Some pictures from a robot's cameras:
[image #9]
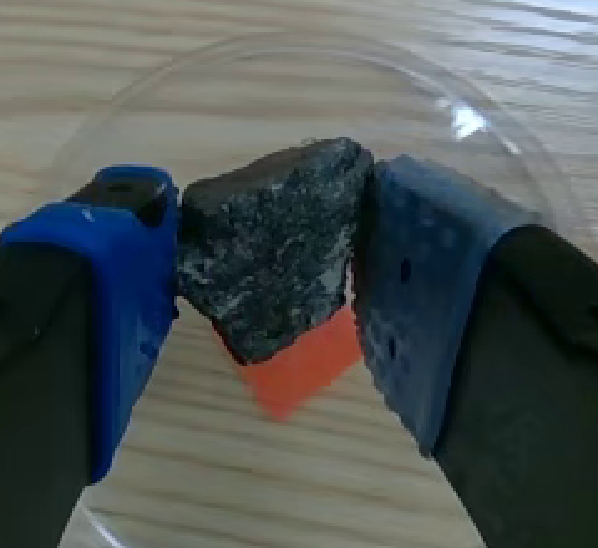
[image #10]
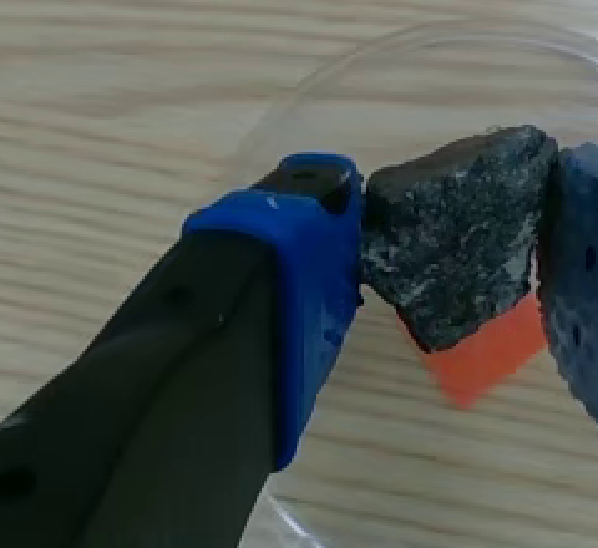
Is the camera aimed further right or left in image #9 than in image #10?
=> right
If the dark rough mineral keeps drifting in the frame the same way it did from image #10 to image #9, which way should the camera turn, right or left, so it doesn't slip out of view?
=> left
